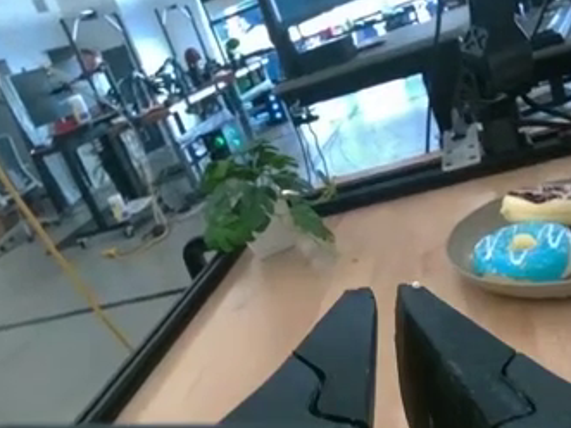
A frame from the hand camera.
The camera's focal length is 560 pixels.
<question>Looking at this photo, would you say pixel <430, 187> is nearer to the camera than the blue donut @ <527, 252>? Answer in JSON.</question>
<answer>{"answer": false}</answer>
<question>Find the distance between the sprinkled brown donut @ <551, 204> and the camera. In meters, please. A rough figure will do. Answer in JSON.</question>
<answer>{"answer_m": 0.5}</answer>
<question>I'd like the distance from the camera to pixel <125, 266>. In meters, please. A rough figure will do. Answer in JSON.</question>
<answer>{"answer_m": 3.5}</answer>
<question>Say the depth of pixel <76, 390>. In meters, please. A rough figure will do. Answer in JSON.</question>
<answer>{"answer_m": 2.2}</answer>
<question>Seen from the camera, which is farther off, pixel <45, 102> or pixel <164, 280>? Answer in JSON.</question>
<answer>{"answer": "pixel <45, 102>"}</answer>
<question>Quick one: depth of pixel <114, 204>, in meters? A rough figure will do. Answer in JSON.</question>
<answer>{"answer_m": 4.2}</answer>
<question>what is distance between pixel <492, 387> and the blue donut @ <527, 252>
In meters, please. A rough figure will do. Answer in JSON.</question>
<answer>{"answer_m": 0.4}</answer>
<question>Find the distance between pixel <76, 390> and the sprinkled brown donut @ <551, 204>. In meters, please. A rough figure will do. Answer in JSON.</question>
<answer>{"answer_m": 2.1}</answer>
